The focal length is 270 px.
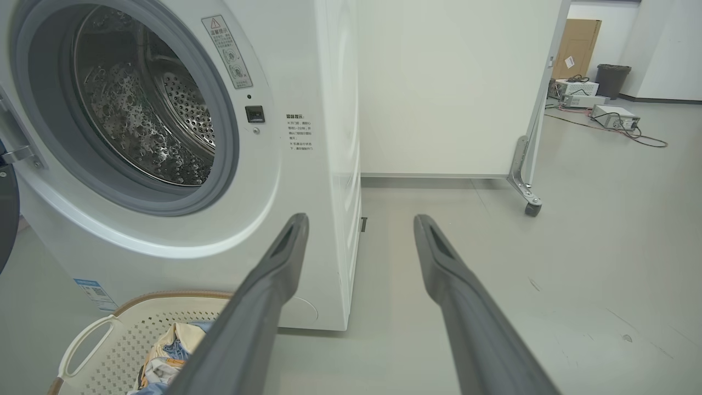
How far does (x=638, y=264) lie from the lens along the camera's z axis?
2.200 feet

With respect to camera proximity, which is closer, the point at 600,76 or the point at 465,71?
the point at 465,71

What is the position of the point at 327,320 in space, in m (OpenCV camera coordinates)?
(-0.041, 0.241, 0.513)

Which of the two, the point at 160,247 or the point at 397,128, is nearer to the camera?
the point at 160,247

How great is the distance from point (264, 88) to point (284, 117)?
0.136ft

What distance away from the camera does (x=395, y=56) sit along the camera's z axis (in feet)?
2.69

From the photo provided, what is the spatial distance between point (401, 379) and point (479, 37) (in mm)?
899

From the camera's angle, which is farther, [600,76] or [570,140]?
[600,76]

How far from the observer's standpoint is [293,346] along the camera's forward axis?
21.08 inches

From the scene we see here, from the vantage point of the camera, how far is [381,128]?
3.049ft

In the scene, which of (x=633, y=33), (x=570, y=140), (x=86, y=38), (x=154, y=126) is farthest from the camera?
(x=633, y=33)

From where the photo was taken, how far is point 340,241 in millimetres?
431

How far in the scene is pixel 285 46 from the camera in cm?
27.4

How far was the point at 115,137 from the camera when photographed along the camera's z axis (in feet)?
1.82

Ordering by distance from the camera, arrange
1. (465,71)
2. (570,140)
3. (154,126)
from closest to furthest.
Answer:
1. (154,126)
2. (465,71)
3. (570,140)

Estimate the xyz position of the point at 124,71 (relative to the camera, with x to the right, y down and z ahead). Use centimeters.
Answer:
(-49.2, -27.0, 57.6)

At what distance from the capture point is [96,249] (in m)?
0.46

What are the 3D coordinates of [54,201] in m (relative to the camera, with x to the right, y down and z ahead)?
(-0.480, 0.011, 0.420)

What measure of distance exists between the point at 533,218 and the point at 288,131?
2.874 ft

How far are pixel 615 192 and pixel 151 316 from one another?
1.47m

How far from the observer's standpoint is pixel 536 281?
25.55 inches

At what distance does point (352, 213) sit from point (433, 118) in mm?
510

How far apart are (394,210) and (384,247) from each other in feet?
0.62
